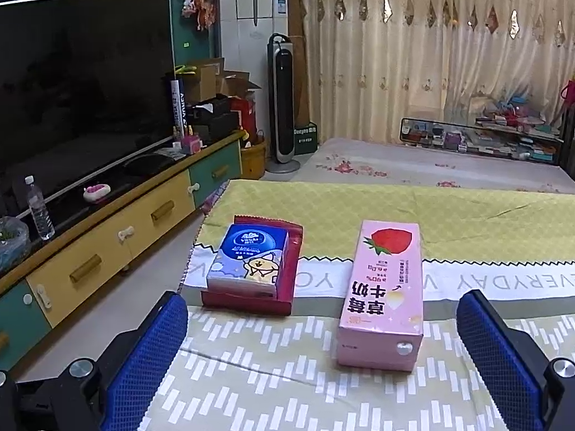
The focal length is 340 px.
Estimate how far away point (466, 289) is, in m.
0.265
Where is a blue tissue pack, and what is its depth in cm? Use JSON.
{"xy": [248, 262], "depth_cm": 25.5}
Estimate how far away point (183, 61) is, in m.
2.123
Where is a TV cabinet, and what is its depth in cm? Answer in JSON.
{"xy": [98, 248], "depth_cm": 113.8}
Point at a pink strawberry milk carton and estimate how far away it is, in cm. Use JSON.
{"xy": [383, 297], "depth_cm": 21.0}
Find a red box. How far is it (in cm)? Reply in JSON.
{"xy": [284, 282], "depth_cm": 26.6}
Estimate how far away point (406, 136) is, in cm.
250.9
